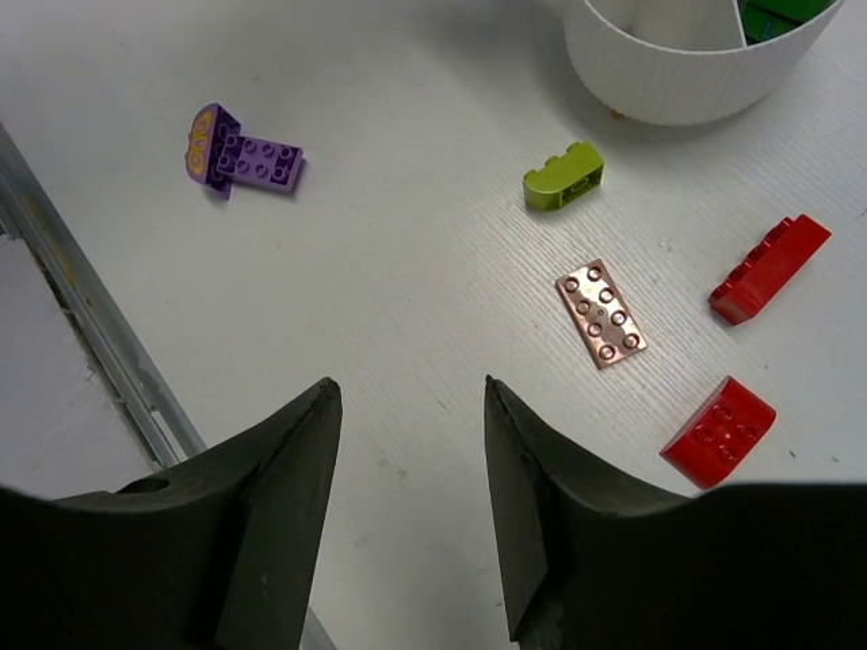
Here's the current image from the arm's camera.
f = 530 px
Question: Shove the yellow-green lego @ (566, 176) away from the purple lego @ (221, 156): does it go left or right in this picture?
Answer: right

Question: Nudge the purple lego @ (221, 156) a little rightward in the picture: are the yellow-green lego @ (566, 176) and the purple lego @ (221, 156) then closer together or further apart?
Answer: closer together

